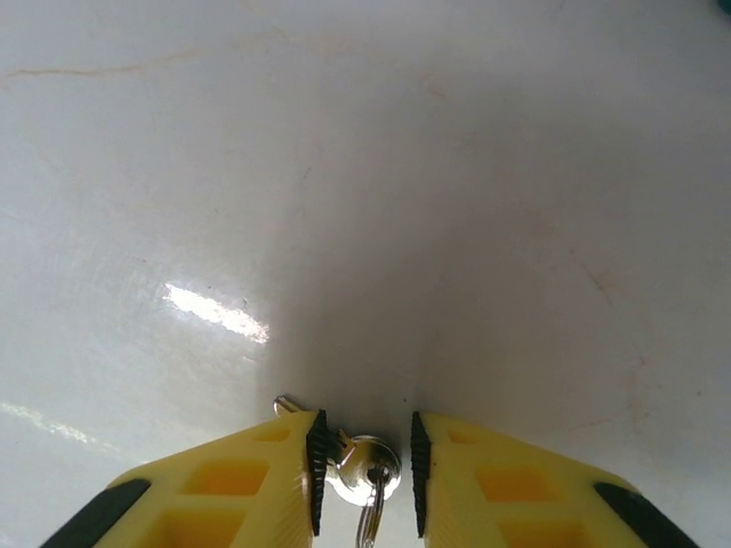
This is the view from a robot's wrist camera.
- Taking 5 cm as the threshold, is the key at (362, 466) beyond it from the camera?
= yes
